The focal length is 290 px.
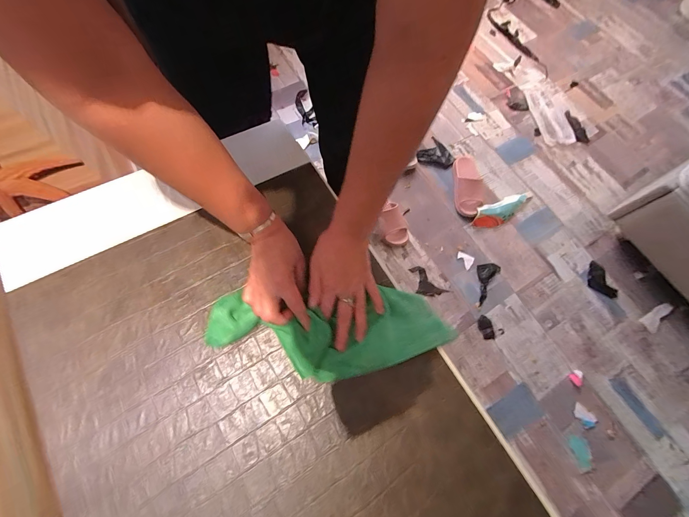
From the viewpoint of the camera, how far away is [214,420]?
0.381m

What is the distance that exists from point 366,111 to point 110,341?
44.9 cm

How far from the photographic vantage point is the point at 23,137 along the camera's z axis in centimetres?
52.2

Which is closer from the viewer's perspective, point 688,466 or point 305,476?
point 305,476

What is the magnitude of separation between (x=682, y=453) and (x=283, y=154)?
4.302 ft

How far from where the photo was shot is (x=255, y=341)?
418 mm

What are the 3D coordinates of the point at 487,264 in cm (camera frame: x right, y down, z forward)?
(49.0, 2.0, 99.7)

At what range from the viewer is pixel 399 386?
1.365 ft

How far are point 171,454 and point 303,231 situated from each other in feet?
1.146

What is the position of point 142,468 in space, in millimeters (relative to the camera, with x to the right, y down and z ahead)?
(-244, 255, 354)

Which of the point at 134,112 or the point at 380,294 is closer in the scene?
the point at 134,112

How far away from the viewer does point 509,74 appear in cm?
137.0

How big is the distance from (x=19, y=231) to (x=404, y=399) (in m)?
0.656

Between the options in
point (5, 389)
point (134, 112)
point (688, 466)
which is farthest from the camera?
point (688, 466)

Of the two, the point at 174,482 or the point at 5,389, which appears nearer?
the point at 174,482

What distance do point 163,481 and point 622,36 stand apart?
8.138ft

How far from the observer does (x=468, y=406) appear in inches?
15.76

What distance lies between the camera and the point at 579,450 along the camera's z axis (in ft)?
2.614

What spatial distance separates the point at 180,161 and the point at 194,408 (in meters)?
0.309

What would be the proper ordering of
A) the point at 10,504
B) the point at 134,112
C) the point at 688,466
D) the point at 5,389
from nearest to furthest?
the point at 134,112, the point at 10,504, the point at 5,389, the point at 688,466

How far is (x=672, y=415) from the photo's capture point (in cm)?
84.2

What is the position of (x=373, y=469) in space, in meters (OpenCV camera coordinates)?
(0.037, 0.269, 0.373)

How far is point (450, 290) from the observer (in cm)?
95.7
